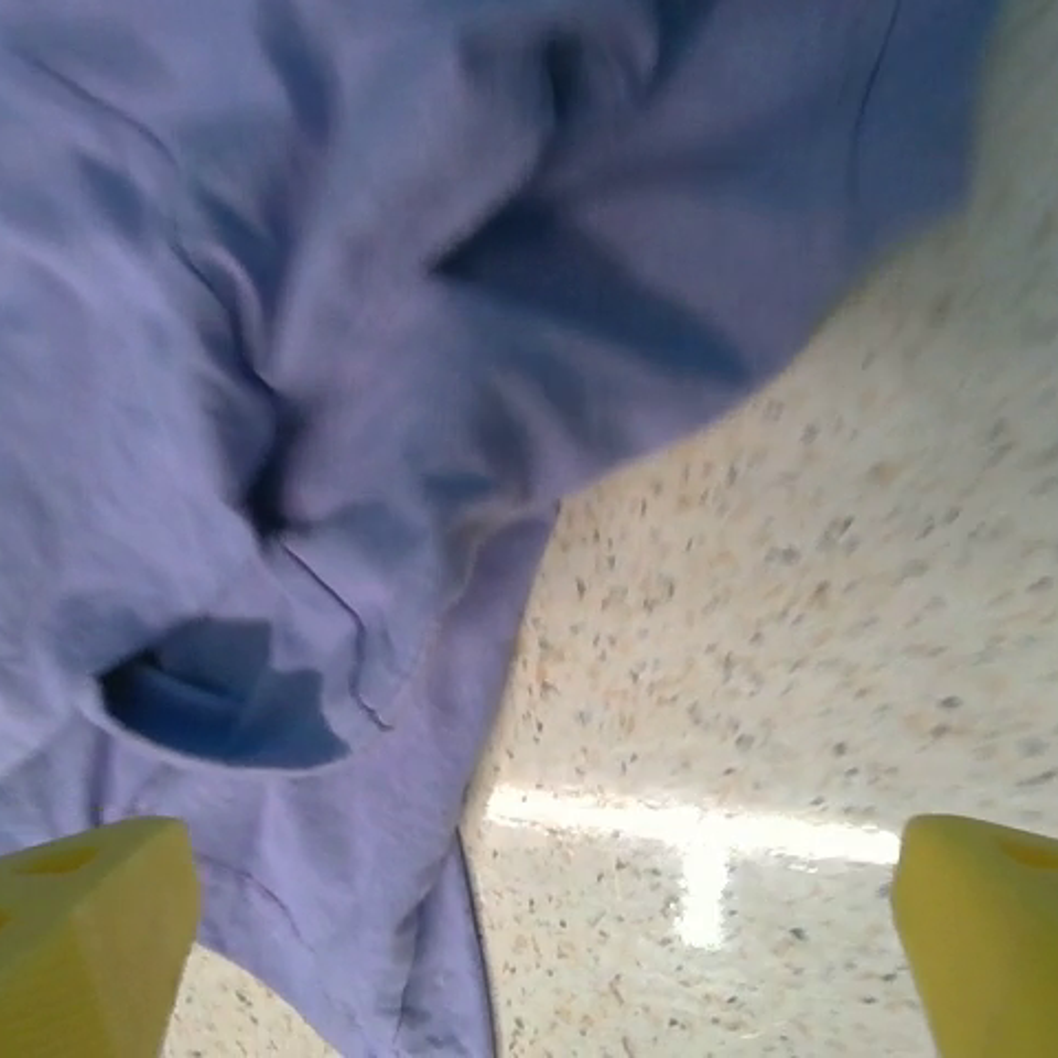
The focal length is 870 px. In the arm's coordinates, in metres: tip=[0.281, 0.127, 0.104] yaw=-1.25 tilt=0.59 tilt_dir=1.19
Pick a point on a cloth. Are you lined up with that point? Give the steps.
Cloth: pixel (245, 314)
Going straight down, the gripper lands at: (737, 682)
Offset right in the picture ≈ -0.080 m
Offset up in the picture ≈ 0.070 m
Picture right, in the arm's axes = (cos(yaw), sin(yaw)) = (cos(-1.25), sin(-1.25)) = (0.315, -0.949)
Picture up, in the arm's axes = (-sin(yaw), cos(yaw)) = (0.949, 0.315)
Move = offset right * picture right + offset up * picture up = -0.080 * (0.315, -0.949) + 0.070 * (0.949, 0.315) = (0.041, 0.098) m
Target = tip + move = (0.281, 0.127) + (0.041, 0.098) = (0.322, 0.225) m
Length of the move = sqrt(0.041^2 + 0.098^2) = 0.106 m
Lined up (within 0.02 m)? 0.106 >= 0.02, so no
